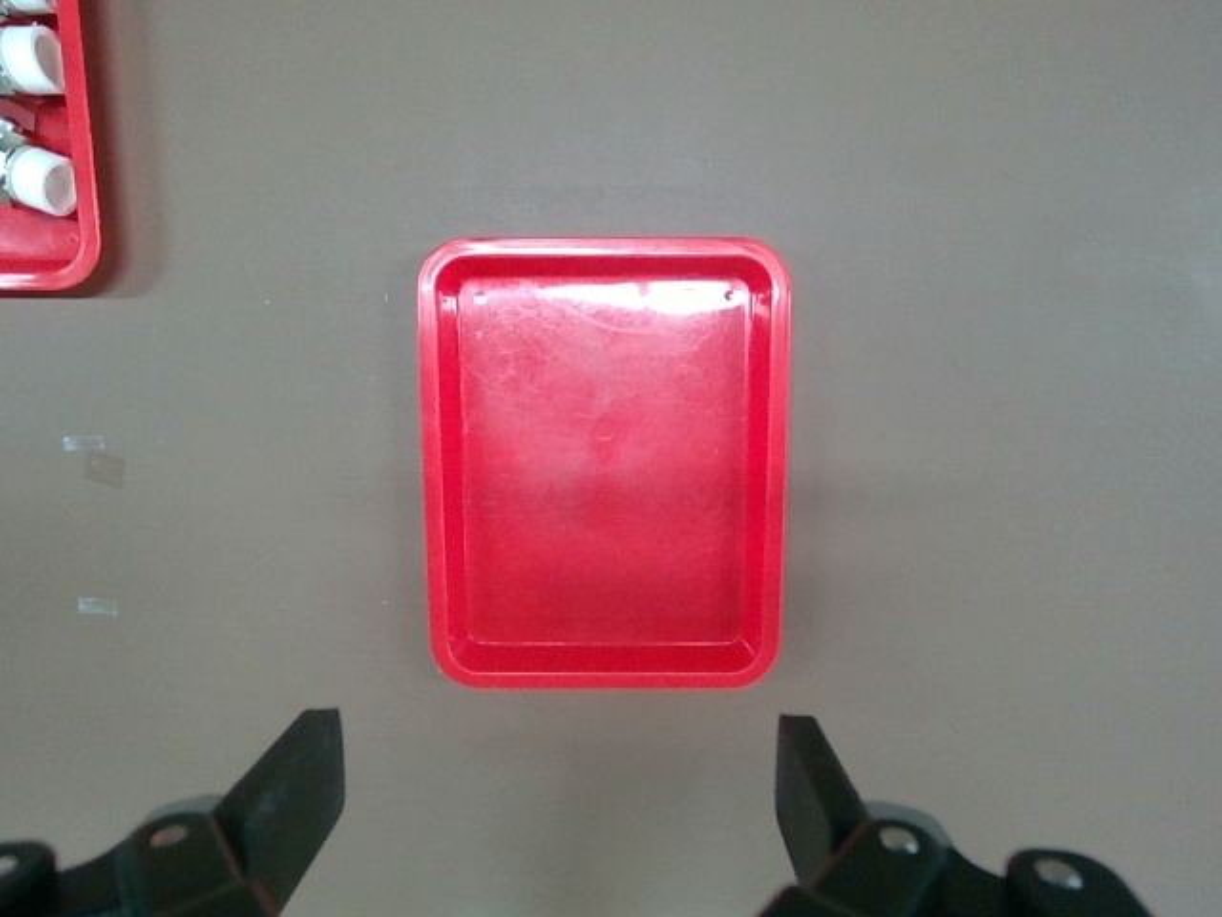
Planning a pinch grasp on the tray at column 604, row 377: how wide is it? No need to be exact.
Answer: roughly 10 inches
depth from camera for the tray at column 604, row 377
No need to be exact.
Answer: roughly 22 inches
